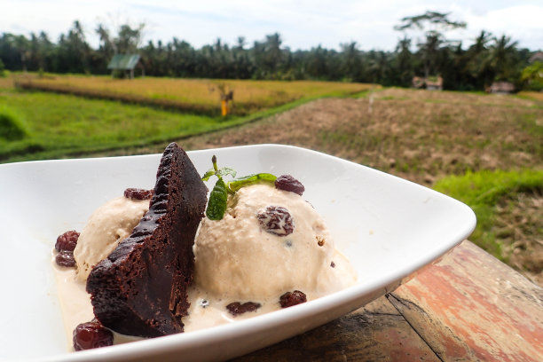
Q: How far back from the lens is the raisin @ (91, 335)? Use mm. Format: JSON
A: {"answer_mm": 181}
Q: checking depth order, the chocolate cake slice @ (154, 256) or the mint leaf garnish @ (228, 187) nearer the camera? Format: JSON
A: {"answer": "chocolate cake slice"}
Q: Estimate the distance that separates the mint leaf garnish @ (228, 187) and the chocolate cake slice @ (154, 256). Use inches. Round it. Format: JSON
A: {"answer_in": 3}
